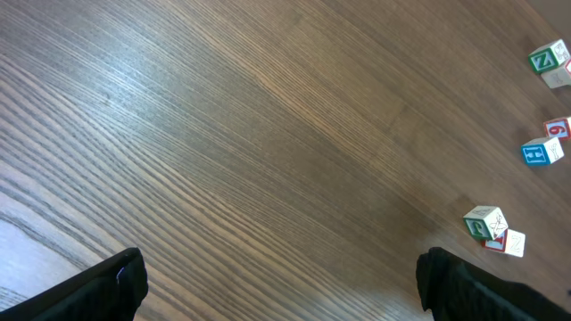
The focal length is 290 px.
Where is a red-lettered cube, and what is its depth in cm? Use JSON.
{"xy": [556, 126], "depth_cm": 41.7}
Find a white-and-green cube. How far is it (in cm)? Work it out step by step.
Position in the image: (550, 56)
Opposite edges: (543, 46), (554, 68)
Apparent size = sqrt((554 - 543)**2 + (68 - 46)**2) = 25 px
Actual size ~ 3.6 cm
Depth = focal length * actual size / apparent size = 290 * 3.6 / 25 = 41.8 cm
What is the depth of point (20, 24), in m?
0.25
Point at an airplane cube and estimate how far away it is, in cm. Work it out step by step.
Position in the image: (484, 219)
Opposite edges: (477, 206), (494, 239)
Apparent size = sqrt((494 - 477)**2 + (239 - 206)**2) = 37 px
Actual size ~ 4.6 cm
Depth = focal length * actual size / apparent size = 290 * 4.6 / 37 = 36.1 cm
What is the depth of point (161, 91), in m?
0.28
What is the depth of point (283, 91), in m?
0.31
